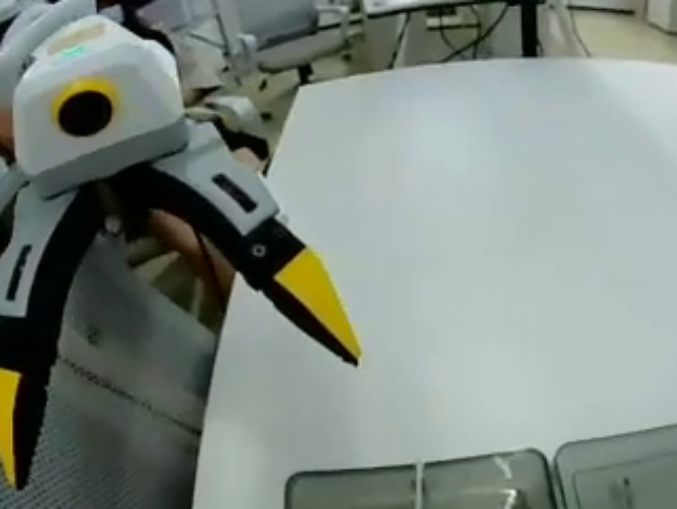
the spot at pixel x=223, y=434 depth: 26.1 cm.
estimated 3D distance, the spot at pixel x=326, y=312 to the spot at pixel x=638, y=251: 26.0 cm.
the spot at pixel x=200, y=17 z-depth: 277.7 cm.
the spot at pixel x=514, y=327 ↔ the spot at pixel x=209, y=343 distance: 22.0 cm.
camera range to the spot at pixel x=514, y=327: 26.7 cm.
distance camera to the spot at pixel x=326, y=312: 17.7 cm.
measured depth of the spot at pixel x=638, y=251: 28.8 cm.
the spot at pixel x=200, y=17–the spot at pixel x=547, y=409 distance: 333.4 cm.
